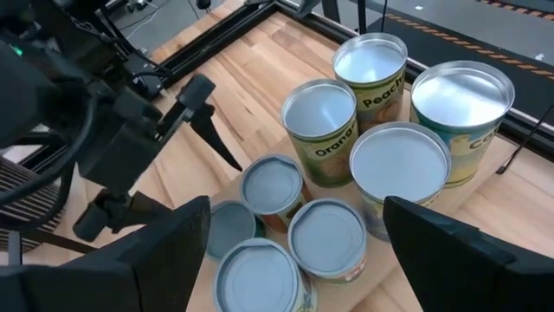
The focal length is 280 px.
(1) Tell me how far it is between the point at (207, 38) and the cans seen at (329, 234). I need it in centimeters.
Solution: About 55 centimeters.
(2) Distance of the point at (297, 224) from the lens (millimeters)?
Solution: About 252 millimeters.
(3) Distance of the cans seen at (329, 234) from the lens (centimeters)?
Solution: About 24 centimeters.
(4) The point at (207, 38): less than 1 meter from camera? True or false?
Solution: True.
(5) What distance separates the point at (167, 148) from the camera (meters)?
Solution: About 0.50 meters.
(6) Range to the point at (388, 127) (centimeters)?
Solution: About 23 centimeters.
